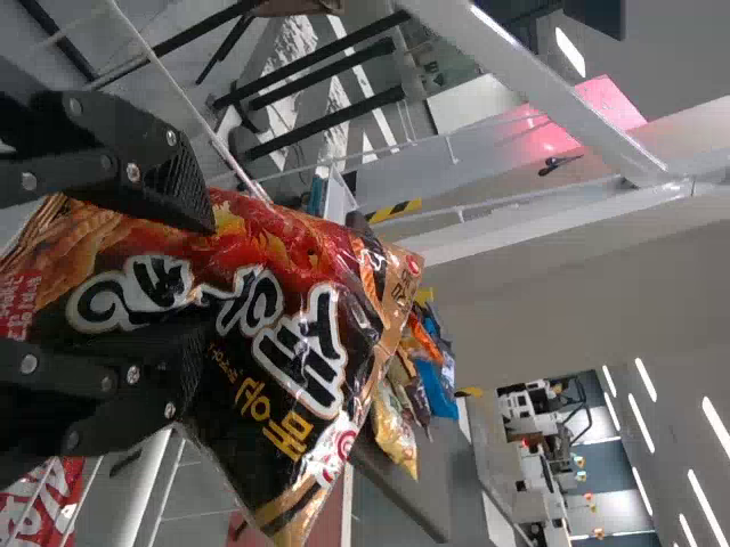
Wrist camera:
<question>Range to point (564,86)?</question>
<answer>202 mm, roughly.</answer>
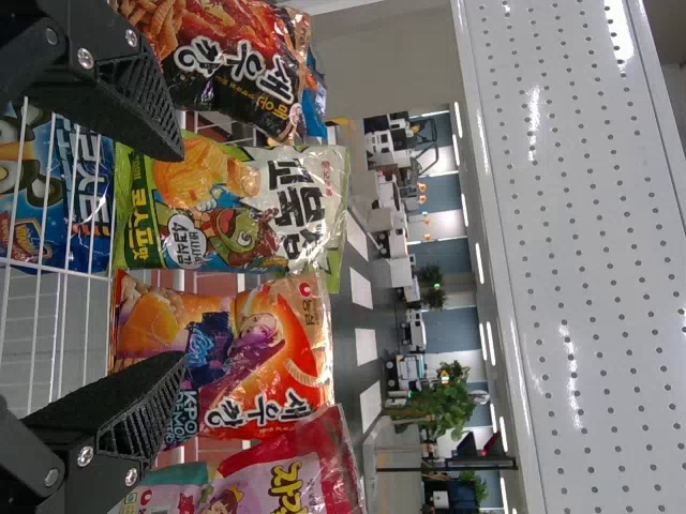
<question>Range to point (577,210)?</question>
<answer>411 mm, roughly.</answer>
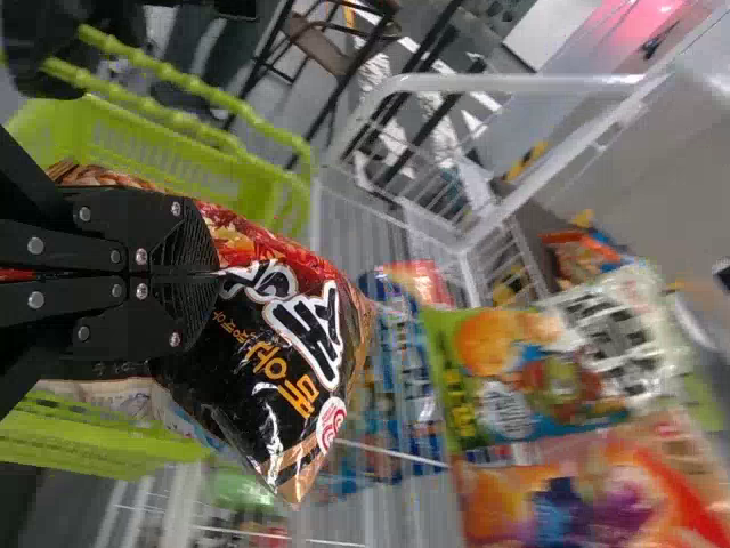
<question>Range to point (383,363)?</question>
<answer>550 mm, roughly.</answer>
